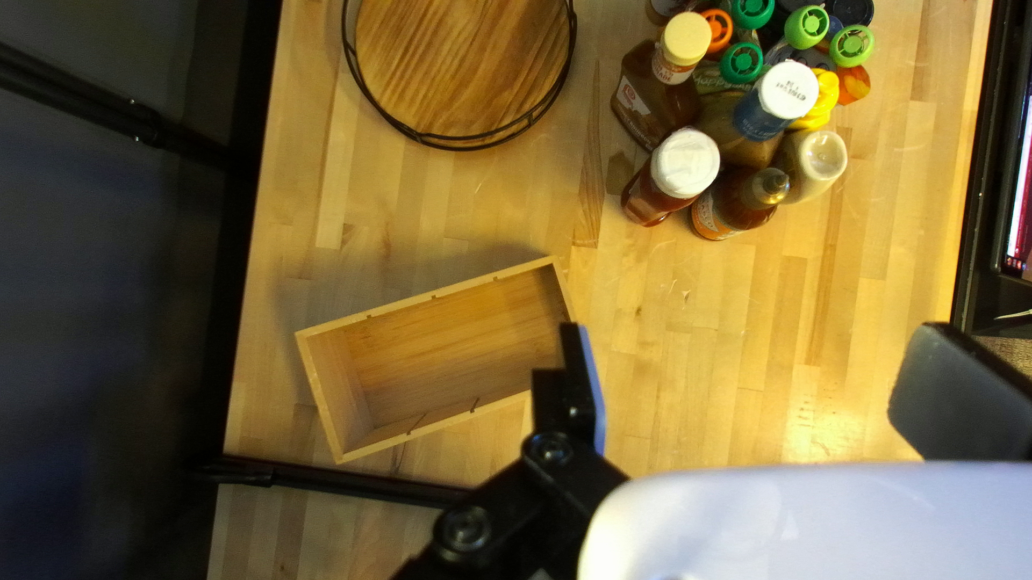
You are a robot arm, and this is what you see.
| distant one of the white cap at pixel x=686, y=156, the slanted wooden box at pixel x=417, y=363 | the slanted wooden box |
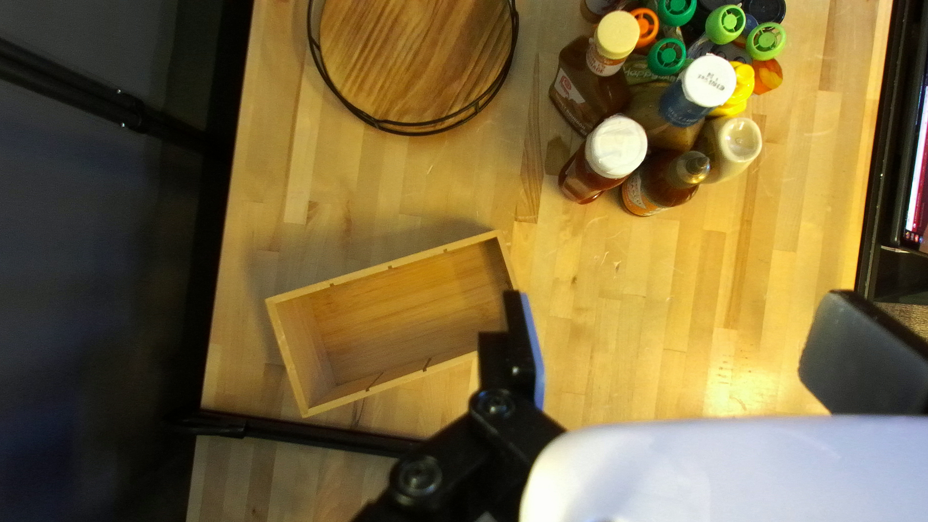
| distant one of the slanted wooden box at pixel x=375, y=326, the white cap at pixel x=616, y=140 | the slanted wooden box |
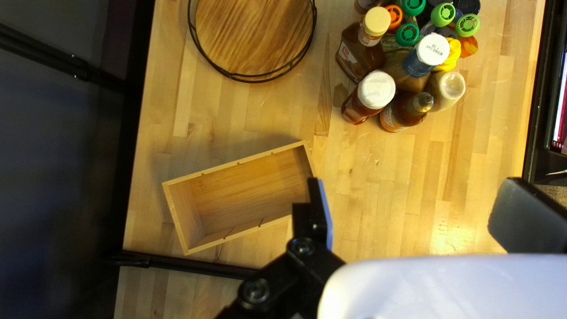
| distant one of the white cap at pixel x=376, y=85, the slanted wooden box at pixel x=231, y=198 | the slanted wooden box |
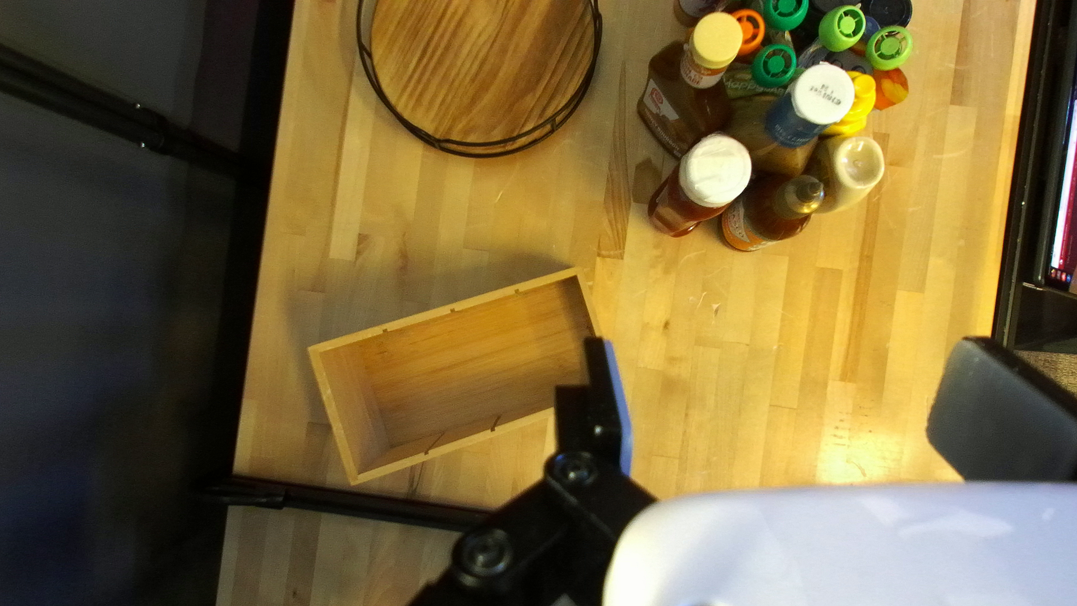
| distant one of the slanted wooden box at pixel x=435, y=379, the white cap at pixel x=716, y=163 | the slanted wooden box |
